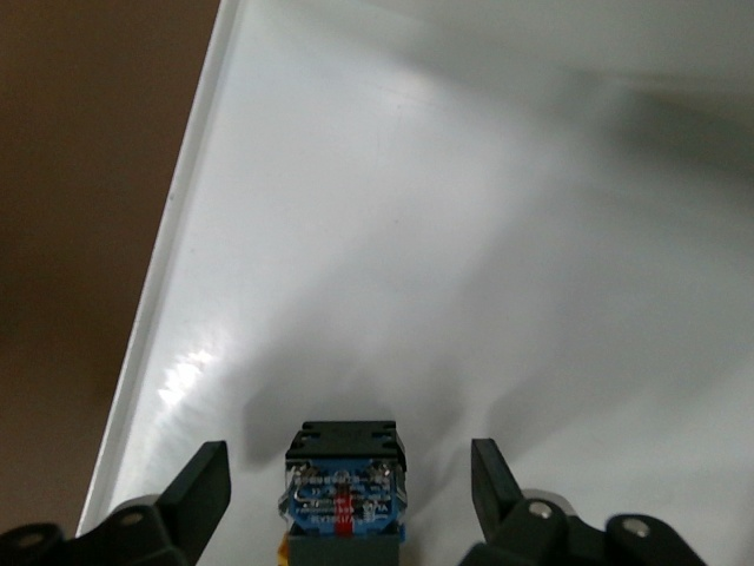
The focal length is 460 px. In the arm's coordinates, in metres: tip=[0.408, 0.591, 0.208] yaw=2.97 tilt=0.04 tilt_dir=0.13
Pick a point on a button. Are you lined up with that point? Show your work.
Button: at (344, 495)
Spot straight below the gripper: (349, 450)
Error right in the picture ≈ 0.000 m
Error up in the picture ≈ -0.002 m
Picture right, in the arm's axes = (cos(yaw), sin(yaw)) = (cos(2.97), sin(2.97)) = (-0.985, 0.171)
Picture up, in the arm's axes = (-sin(yaw), cos(yaw)) = (-0.171, -0.985)
Move = error right · picture right + error up · picture up = 0.000 · (-0.985, 0.171) + (-0.002) · (-0.171, -0.985) = (0.000, 0.002) m
Goal = tip + move = (0.408, 0.591) + (0.000, 0.002) = (0.408, 0.593) m
Distance to move = √(0.000² + 0.002²) = 0.002 m
Lined up (within 0.02 m)? 0.002 < 0.02, so yes
